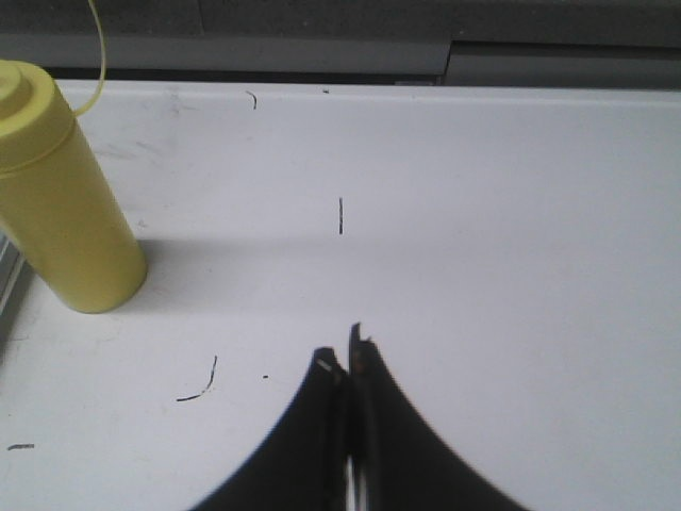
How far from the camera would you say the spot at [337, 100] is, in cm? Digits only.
50.9
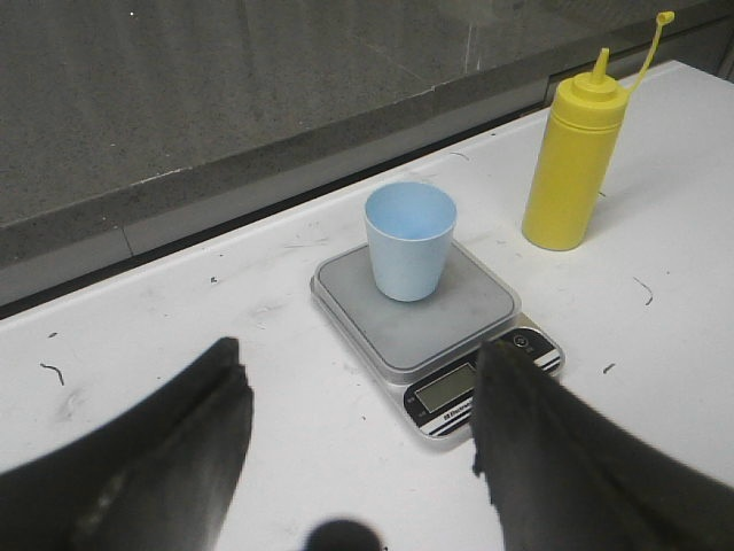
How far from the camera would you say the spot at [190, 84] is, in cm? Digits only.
66.2
